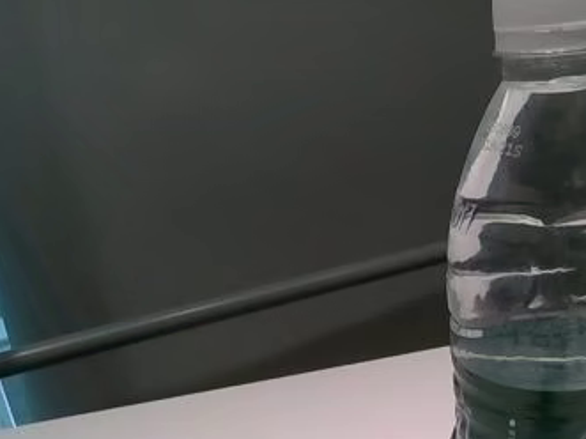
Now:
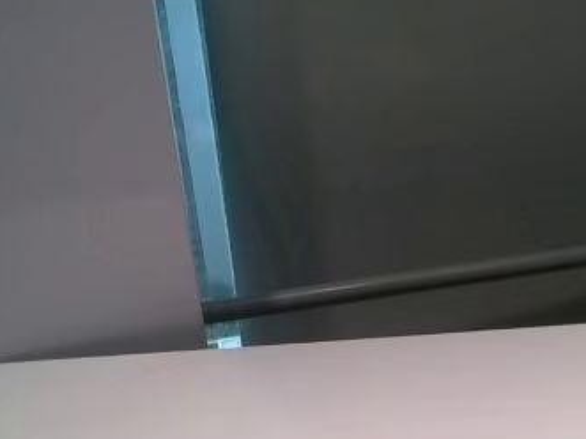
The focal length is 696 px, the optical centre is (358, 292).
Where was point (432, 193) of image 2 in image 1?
[224, 214]
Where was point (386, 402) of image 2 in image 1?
out of view
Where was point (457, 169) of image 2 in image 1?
[249, 184]
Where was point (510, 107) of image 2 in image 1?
[300, 113]
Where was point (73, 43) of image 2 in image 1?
out of view
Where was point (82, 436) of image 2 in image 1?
out of view
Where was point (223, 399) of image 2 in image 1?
out of view
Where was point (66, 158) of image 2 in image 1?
out of view
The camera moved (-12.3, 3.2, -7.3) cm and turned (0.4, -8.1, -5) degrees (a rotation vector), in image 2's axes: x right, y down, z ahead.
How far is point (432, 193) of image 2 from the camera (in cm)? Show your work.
In image 1: (224, 214)
Lens distortion: small
Without the rotation = (224, 214) rotated by (-0.4, 8.1, 5) degrees = (331, 213)
Shift in x = 331 − 432 = -101 px
Pixels from centre = 331 − 358 = -27 px
Depth = (focal length × move right − pixels from centre × move ahead) ÷ shift = (696 × (-12.3) − (-27) × (-7.3)) ÷ (-101) = (-8560.8 − 197.1) ÷ (-101) = -8757.9 ÷ (-101) = 86.7 cm
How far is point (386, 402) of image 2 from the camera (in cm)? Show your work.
In image 1: out of view, so can't triangulate
Depth ≈ 43.1 cm
